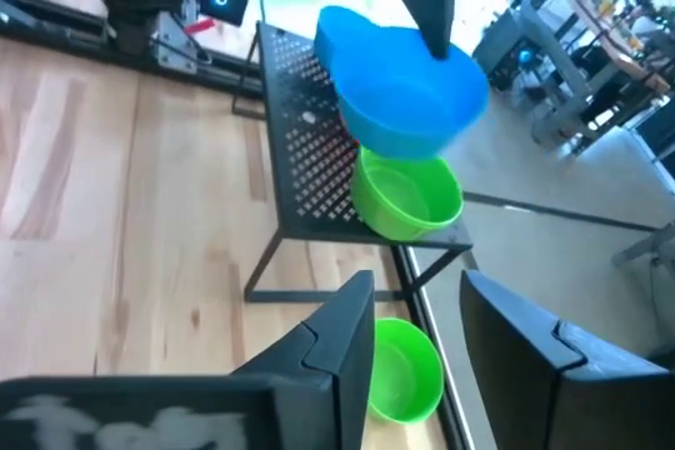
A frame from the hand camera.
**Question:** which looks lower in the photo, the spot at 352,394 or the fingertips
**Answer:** the spot at 352,394

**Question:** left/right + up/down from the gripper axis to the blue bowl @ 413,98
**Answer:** 1.0 cm right, 3.2 cm up

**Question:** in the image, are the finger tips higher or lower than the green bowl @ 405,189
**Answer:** lower

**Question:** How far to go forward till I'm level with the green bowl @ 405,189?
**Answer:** approximately 34.7 cm

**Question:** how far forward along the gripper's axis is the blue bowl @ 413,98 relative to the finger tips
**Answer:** approximately 27.2 cm

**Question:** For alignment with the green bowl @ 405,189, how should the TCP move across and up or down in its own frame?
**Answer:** 0.8 cm right, 7.2 cm down

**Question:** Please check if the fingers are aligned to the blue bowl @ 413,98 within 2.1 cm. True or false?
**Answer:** false

